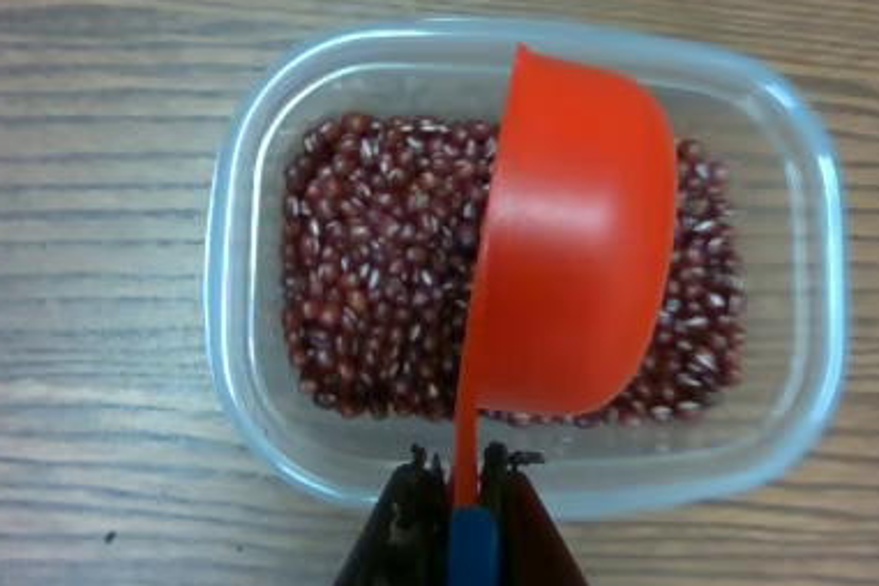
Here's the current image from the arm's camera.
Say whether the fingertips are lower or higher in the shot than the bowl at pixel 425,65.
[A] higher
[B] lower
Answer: B
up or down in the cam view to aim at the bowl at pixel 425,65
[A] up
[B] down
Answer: A
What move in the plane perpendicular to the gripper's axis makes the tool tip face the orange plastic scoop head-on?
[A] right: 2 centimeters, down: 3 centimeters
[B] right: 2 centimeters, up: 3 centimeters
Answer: B
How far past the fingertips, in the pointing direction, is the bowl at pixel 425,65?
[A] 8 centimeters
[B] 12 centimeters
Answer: B
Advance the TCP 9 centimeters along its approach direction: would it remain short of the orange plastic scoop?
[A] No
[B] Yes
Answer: A
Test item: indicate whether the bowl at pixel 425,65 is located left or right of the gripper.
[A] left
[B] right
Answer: A
